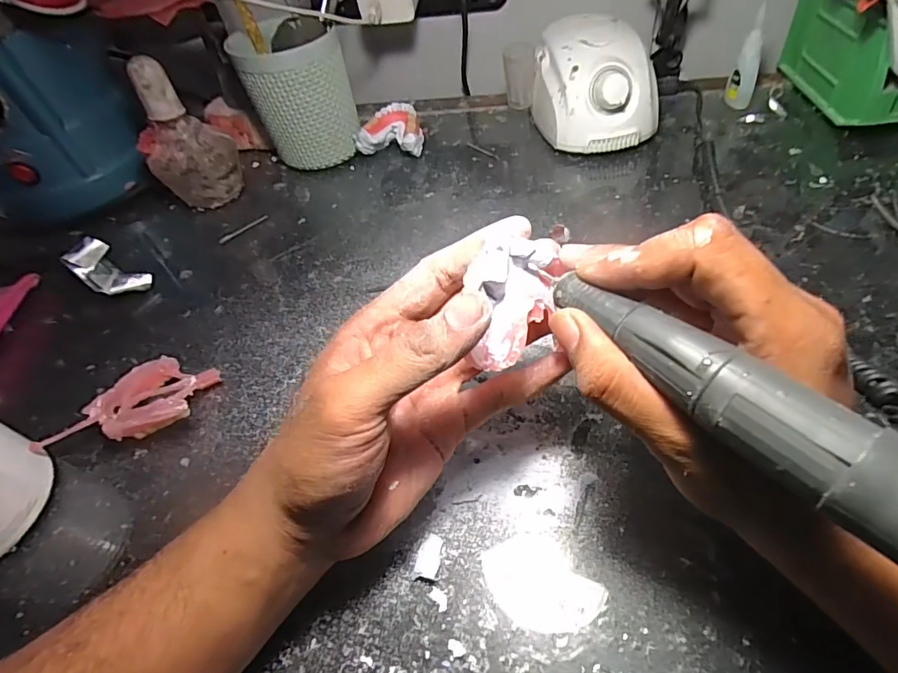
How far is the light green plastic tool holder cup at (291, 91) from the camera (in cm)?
47.0
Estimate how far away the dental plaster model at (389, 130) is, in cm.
49.5
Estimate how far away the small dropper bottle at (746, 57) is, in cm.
47.2
